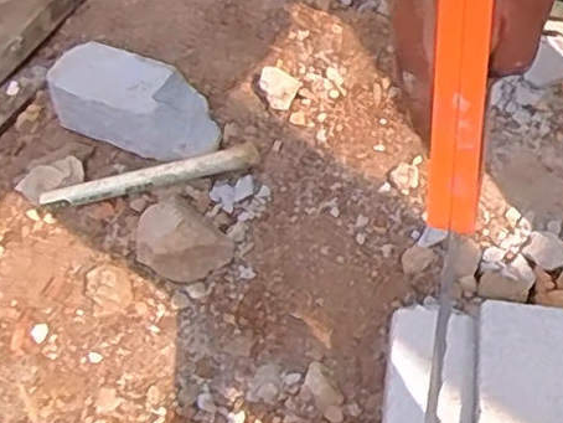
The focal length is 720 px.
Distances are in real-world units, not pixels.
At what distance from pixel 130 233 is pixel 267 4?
1.112 ft

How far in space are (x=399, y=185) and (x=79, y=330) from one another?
34.7 centimetres

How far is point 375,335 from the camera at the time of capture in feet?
2.207

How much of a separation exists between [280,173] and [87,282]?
0.738 ft

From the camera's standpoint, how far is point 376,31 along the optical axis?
0.830 metres

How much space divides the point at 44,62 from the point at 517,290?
0.650 m

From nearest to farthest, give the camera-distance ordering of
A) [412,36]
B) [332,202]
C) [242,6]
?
[412,36] < [332,202] < [242,6]

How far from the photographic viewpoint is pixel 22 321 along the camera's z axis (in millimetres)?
723

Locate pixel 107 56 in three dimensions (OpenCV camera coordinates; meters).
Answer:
(-0.194, -0.173, 0.801)

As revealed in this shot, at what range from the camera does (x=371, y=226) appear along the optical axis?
2.352 feet

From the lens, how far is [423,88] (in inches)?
12.36

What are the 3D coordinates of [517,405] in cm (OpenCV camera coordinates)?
(17.5, 14.3, 53.4)

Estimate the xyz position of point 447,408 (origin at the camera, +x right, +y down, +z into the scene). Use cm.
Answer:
(12.8, 15.2, 55.8)

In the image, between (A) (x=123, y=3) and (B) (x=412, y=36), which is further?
(A) (x=123, y=3)

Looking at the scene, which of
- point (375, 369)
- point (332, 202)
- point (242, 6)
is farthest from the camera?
point (242, 6)

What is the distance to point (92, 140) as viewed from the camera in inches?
32.82

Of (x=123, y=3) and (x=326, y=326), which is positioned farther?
(x=123, y=3)

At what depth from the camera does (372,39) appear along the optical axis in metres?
0.828

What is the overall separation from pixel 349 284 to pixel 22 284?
330mm

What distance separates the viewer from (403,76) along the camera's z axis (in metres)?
0.315

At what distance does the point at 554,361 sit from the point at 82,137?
0.562 m

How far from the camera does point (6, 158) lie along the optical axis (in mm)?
832
